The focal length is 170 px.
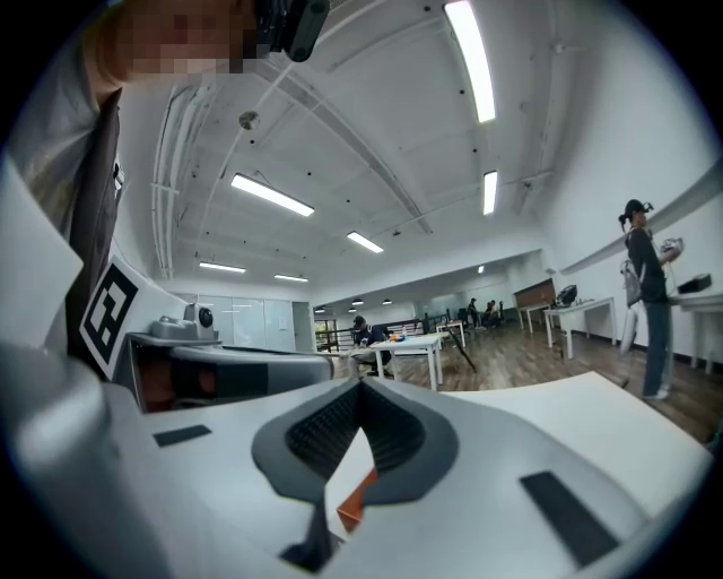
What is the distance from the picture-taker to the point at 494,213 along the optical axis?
11.094ft

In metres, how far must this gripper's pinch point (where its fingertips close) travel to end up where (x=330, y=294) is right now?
6.316

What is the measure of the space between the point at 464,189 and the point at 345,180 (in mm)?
2358

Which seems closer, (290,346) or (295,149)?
(295,149)

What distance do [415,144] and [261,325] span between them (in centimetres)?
604.9

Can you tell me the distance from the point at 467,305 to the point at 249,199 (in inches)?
264.80

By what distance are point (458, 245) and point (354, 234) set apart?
276.8cm

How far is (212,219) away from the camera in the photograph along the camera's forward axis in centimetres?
282.3

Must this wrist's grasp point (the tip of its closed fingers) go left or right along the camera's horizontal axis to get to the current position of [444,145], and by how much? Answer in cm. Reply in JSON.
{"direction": "right", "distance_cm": 120.9}

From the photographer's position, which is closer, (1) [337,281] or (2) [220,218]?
(2) [220,218]

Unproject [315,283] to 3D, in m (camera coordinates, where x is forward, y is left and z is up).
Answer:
(6.669, 1.909, 0.419)

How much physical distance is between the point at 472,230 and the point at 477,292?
7.838 feet

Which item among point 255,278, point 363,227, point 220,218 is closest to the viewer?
point 220,218

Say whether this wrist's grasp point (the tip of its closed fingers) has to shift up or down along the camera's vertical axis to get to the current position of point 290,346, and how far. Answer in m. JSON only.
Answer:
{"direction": "down", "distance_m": 1.792}

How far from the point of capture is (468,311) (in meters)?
5.468

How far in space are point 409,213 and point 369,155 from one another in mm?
1728

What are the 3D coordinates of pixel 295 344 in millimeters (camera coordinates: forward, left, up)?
(5816, 2467, -1832)

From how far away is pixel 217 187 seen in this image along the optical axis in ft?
6.989

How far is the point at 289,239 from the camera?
4.294 metres

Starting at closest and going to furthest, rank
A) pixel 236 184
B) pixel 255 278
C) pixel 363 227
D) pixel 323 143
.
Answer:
1. pixel 236 184
2. pixel 323 143
3. pixel 363 227
4. pixel 255 278

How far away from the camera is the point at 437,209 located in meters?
2.888

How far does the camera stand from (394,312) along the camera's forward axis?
5.804 meters

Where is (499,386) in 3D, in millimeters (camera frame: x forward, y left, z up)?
(1638, -1701, -1153)

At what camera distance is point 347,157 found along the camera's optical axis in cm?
222.1

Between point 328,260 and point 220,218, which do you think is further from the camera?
point 328,260

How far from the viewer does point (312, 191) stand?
284.7cm

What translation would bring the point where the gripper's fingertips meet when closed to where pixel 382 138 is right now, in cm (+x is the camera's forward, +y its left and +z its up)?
(173.7, -26.3, 216.6)
